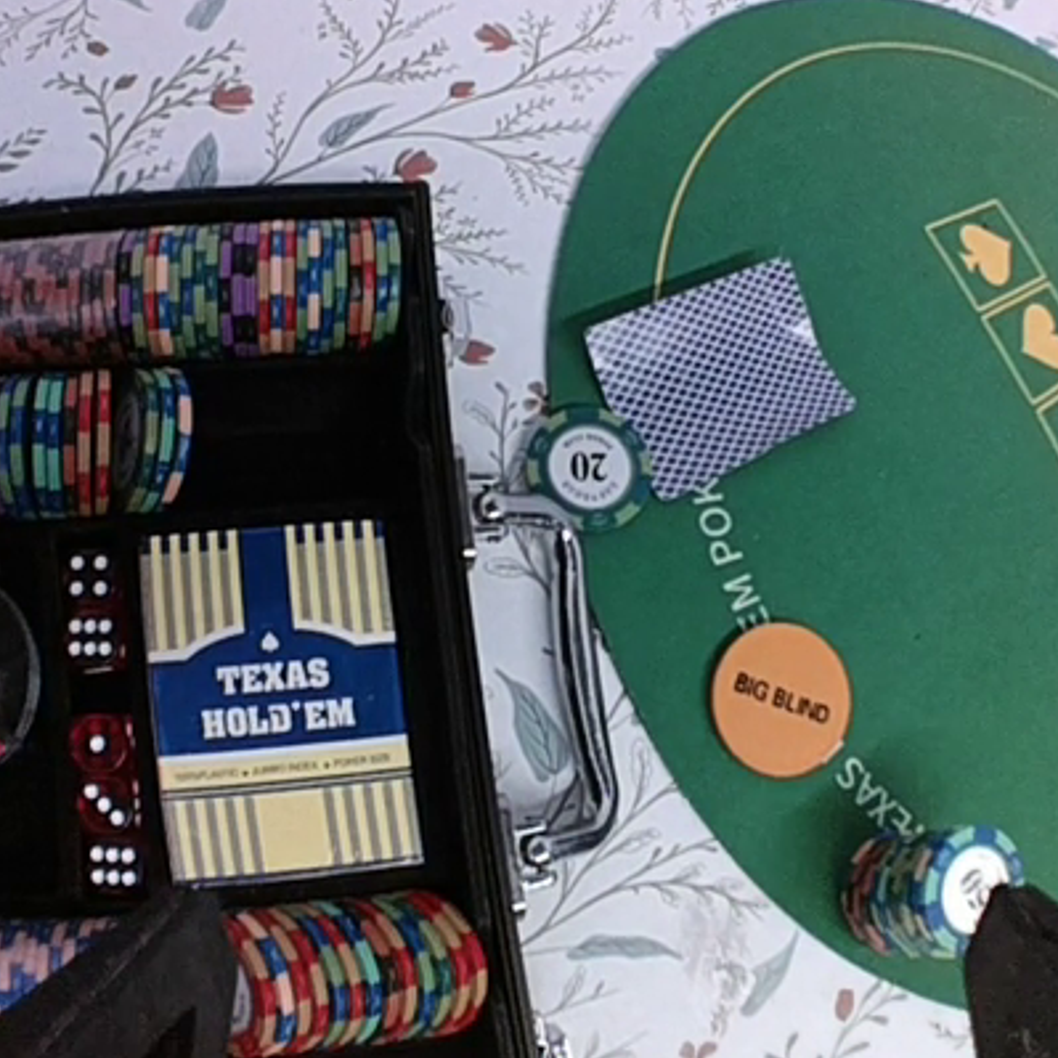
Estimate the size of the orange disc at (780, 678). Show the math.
Actual span: about 4.9 cm
Edge pixels: (780, 624), (780, 778)
Apparent span = 778 - 624 = 154 px
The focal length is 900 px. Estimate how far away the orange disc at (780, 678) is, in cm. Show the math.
Depth = focal length * actual span / apparent span = 900 * 4.9 / 154 = 28.6 cm
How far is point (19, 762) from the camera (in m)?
0.199
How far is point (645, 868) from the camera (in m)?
0.254
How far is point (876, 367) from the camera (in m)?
0.327
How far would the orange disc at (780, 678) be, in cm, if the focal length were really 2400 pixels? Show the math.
Depth = focal length * actual span / apparent span = 2400 * 4.9 / 154 = 76.4 cm
